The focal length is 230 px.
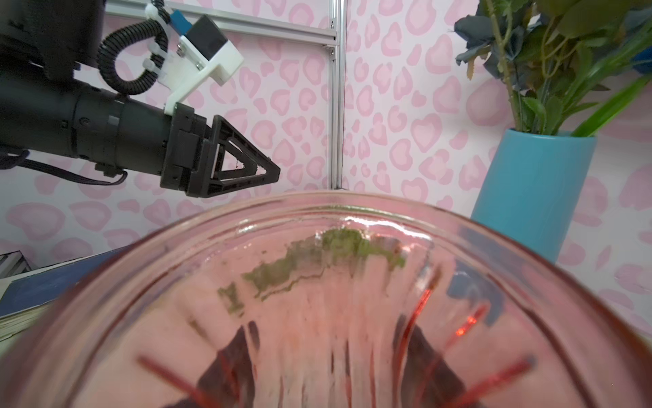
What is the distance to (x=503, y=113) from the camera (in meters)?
0.38

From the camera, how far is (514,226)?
0.24 m

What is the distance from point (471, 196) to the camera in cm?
44.4

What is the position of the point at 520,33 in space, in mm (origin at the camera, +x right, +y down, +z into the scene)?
(200, -164, 232)

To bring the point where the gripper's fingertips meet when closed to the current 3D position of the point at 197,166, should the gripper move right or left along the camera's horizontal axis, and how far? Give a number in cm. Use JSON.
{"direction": "left", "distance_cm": 10.1}

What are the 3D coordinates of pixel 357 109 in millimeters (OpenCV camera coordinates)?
(95, -254, 647)

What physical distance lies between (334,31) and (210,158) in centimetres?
59.2

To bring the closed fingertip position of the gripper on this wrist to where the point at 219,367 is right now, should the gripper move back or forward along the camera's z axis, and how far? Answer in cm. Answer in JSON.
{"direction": "back", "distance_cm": 1.7}

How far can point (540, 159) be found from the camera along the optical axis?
21.9 cm

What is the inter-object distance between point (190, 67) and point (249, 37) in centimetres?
41.2

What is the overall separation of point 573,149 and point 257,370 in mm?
299

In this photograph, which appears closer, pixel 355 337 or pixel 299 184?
pixel 355 337

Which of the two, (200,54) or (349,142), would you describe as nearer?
(200,54)

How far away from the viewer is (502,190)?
248mm

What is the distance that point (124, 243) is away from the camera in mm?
519

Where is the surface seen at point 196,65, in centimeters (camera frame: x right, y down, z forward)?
(-11.6, -11.9, 20.7)

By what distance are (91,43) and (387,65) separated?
0.53m

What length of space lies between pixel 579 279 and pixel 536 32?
337 millimetres

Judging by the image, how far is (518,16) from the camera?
225 millimetres

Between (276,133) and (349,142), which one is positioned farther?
(349,142)

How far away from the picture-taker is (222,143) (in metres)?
0.19

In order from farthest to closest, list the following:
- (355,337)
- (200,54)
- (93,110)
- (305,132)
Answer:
(305,132) > (200,54) > (93,110) > (355,337)

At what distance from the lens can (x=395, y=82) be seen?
532mm

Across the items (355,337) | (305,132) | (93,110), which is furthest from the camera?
(305,132)

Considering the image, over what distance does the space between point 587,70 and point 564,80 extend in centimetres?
4.1

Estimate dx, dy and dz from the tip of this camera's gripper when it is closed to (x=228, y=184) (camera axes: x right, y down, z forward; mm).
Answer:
(-85, -68, 111)

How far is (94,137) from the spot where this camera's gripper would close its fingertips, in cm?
21.0
